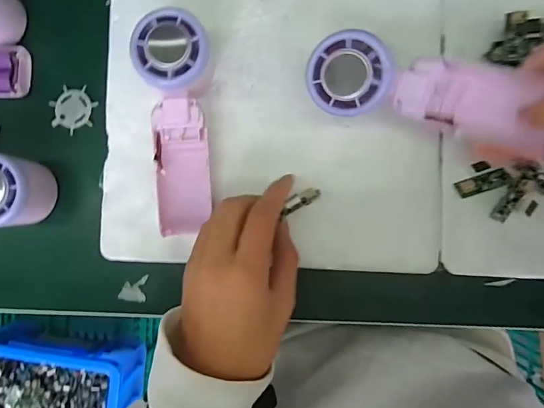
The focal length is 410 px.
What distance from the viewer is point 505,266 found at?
343mm

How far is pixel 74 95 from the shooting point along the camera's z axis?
1.115ft

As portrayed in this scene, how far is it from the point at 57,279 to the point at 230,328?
0.702ft

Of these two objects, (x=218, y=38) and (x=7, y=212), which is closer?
(x=7, y=212)

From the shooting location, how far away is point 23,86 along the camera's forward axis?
33.5 cm

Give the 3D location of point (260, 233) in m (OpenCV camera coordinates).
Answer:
(-0.009, 0.019, 0.276)

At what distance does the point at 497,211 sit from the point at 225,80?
0.770ft

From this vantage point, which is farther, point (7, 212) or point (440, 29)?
point (440, 29)

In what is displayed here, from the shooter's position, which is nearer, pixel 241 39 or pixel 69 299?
pixel 241 39

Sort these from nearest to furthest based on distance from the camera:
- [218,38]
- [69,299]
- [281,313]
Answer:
1. [281,313]
2. [218,38]
3. [69,299]

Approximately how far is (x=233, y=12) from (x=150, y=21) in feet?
0.272

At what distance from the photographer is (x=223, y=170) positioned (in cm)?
32.8

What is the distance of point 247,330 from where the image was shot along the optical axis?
0.871 ft

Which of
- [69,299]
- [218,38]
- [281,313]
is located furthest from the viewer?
[69,299]

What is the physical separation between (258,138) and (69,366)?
19.20 inches

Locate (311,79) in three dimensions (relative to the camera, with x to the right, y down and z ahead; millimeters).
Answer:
(26, -86, 285)

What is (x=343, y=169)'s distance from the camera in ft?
1.115

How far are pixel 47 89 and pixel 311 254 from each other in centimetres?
26.8

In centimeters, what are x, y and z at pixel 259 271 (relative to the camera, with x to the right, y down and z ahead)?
(-1.0, 4.3, 27.1)

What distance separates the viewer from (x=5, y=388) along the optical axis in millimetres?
562

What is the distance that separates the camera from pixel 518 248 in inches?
13.46

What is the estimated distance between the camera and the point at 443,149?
339mm

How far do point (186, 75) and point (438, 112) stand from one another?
0.578 feet
